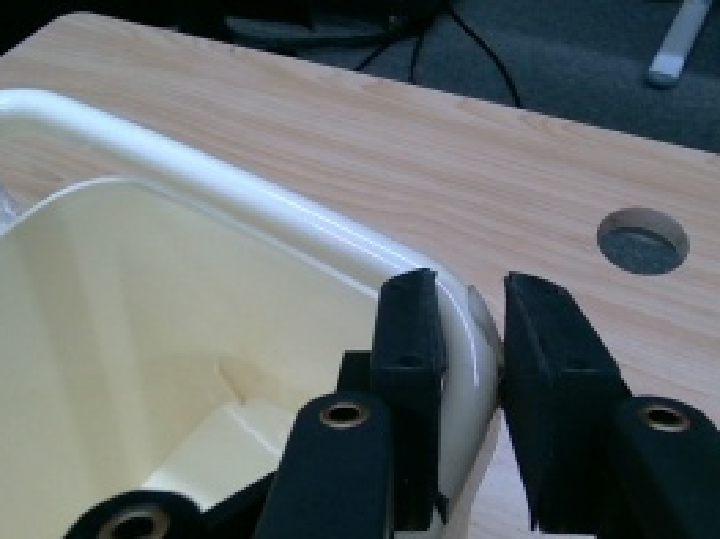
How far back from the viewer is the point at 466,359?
0.089 meters

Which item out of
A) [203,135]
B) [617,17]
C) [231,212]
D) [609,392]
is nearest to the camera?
[609,392]

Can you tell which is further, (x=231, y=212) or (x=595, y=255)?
(x=595, y=255)

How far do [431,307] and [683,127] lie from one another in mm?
1399

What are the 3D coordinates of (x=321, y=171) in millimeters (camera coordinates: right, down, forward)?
(-24, -65, 398)

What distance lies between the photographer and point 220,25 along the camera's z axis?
1509 millimetres

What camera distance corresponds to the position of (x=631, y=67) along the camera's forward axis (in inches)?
55.39

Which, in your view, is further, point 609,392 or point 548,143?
point 548,143

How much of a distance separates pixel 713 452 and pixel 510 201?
307mm

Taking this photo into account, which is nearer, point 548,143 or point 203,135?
point 548,143

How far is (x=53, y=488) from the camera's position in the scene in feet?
0.722

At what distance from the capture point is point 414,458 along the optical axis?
2.89 inches

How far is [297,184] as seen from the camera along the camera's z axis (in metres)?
0.393

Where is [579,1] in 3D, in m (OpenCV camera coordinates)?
(0.611, -0.748, 1.615)

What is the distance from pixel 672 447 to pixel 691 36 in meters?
1.658

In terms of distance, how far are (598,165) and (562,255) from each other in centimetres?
7.7

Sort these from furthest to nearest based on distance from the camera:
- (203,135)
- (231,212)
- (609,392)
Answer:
(203,135), (231,212), (609,392)

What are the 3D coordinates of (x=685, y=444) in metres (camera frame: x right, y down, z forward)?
(0.035, 0.019, 0.060)

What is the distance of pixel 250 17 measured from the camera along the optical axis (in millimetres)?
1542

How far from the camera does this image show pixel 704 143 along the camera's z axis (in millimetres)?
1212

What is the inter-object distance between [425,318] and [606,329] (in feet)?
0.787

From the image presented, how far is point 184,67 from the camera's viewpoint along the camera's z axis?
0.499 m

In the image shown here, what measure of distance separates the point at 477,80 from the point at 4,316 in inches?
55.90
